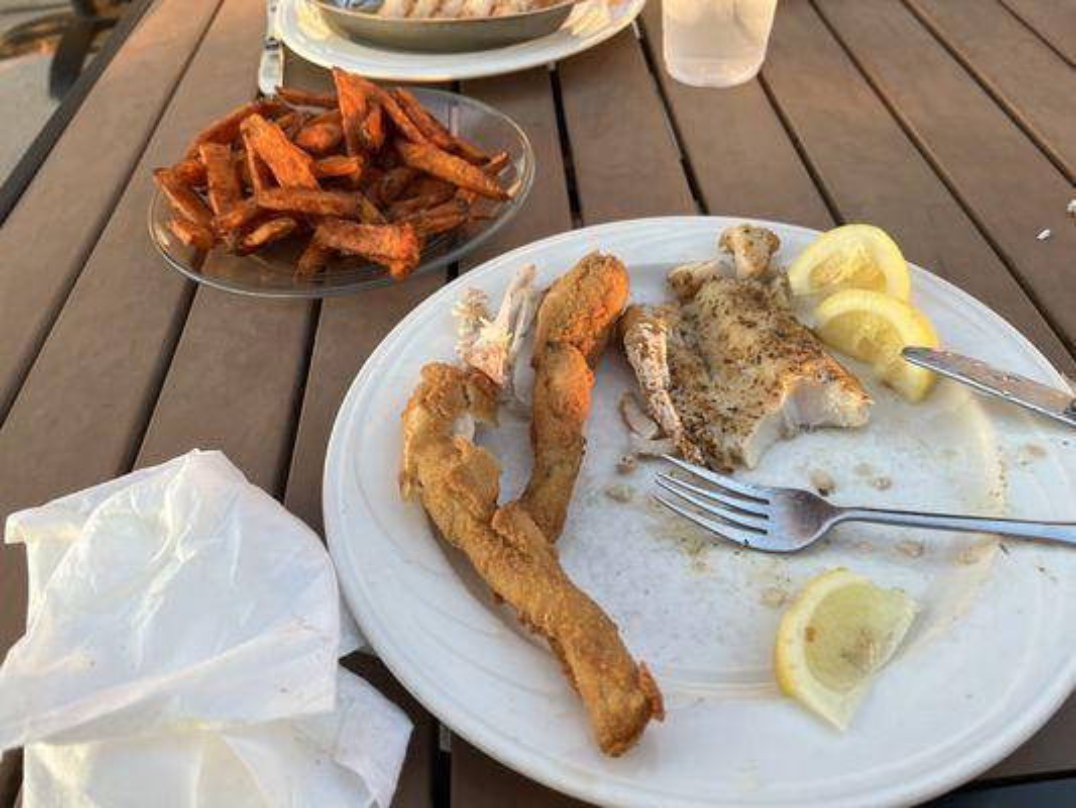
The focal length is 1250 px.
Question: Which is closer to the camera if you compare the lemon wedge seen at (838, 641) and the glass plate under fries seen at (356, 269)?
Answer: lemon wedge

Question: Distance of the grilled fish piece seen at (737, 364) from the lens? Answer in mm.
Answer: 498

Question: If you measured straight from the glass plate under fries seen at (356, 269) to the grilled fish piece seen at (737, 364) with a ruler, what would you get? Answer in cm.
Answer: 17.4

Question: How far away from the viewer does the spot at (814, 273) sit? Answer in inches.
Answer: 20.4

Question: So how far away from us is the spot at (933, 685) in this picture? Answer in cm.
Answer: 39.0

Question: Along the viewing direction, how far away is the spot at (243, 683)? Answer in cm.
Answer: 37.8

